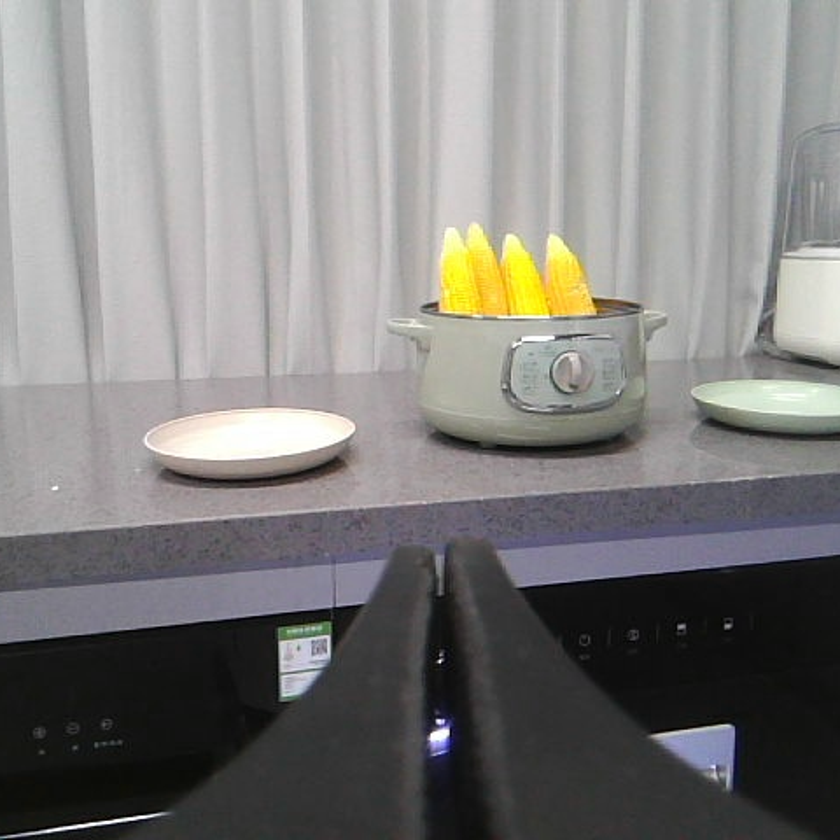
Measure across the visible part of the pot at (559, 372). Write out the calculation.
Physical size ≈ 22.5 cm
Edge pixels: (418, 376), (642, 371)
Size in the image = √((642 - 418)² + (376 - 371)²) = 224 px
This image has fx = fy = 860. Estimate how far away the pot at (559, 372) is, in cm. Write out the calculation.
Depth = focal length · physical size / size in the image = 860 · 22.5 / 224 = 86.4 cm
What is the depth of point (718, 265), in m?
1.42
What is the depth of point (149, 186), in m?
1.22
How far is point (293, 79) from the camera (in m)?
1.22
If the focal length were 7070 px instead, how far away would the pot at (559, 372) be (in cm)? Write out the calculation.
Depth = focal length · physical size / size in the image = 7070 · 22.5 / 224 = 710.2 cm
